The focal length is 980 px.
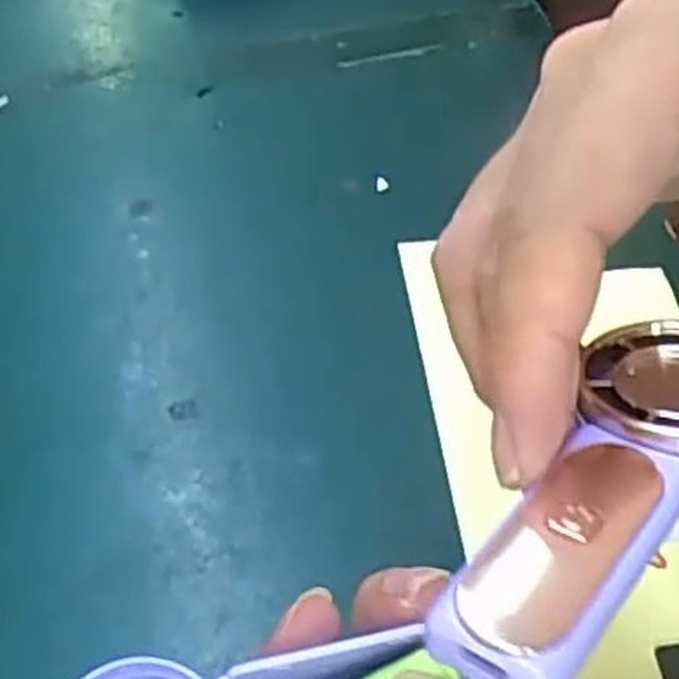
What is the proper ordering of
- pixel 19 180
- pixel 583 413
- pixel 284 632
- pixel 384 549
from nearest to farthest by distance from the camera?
pixel 583 413 → pixel 284 632 → pixel 384 549 → pixel 19 180

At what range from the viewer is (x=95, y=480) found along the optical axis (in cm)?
35.6

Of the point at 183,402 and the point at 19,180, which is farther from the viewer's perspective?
the point at 19,180

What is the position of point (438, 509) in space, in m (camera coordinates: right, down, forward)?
(0.035, 0.059, 0.349)

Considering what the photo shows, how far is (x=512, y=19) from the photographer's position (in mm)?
495

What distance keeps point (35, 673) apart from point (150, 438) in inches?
3.43

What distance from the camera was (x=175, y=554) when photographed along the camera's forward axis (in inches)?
13.46

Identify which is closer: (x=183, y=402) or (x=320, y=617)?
(x=320, y=617)

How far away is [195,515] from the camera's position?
0.349 m

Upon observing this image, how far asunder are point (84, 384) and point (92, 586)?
3.09 inches

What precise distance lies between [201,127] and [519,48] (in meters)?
0.163

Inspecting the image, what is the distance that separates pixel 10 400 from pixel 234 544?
10.3 cm

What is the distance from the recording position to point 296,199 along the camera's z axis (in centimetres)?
42.8

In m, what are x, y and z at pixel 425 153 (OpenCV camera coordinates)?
(0.039, -0.084, 0.441)

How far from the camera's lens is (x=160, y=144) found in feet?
1.448

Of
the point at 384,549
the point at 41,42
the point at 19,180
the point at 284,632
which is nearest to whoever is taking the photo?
the point at 284,632

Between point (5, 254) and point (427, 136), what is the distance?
7.60 inches

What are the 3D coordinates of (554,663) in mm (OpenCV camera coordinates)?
(32, 48, 150)

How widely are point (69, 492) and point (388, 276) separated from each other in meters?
0.152

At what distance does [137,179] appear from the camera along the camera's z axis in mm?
428

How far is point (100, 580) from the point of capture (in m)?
0.338

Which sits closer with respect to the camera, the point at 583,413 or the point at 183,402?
the point at 583,413

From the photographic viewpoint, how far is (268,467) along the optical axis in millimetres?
361
